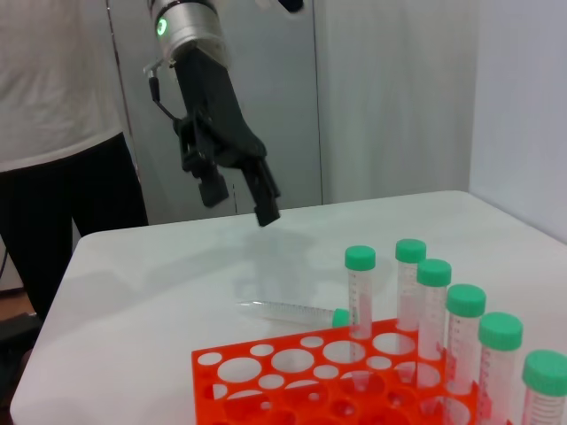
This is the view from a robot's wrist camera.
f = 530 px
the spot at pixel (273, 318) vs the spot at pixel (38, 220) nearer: the spot at pixel (273, 318)
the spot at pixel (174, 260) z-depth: 68.8 cm
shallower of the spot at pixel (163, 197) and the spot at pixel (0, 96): the spot at pixel (0, 96)
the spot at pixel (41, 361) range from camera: 48.8 cm
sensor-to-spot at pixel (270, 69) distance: 194.3 cm
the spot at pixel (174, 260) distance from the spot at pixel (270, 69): 138.6 cm
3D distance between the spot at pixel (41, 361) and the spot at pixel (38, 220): 75.3 cm
